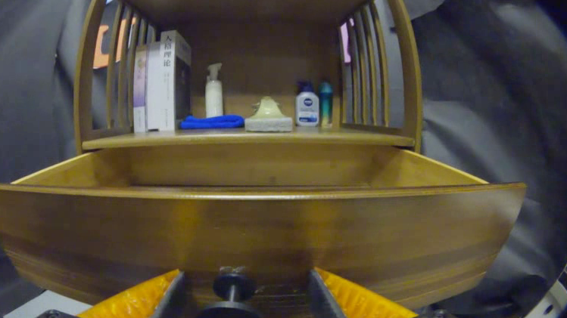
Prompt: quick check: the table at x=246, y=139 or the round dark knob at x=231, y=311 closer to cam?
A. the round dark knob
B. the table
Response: A

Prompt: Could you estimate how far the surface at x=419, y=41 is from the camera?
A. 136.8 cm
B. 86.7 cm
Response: B

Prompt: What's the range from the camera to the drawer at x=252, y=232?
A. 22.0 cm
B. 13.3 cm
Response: B

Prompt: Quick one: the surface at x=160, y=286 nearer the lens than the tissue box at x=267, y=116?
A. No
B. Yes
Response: B

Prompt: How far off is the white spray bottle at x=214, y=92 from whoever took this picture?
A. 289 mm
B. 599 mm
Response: B

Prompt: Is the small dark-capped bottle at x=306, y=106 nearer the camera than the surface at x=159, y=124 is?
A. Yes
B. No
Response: B

